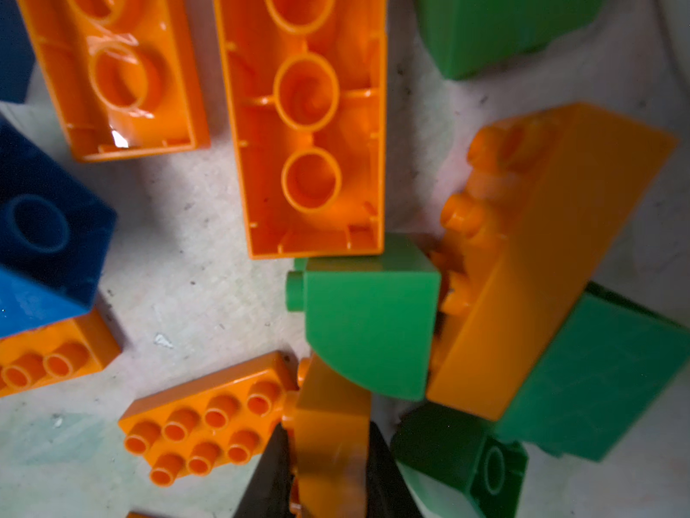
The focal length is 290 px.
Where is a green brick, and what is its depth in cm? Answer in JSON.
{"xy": [368, 301], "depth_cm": 6.4}
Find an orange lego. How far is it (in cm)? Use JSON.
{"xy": [304, 52], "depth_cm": 6.1}
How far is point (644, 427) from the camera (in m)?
0.111
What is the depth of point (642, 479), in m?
0.120
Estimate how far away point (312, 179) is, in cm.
7.1
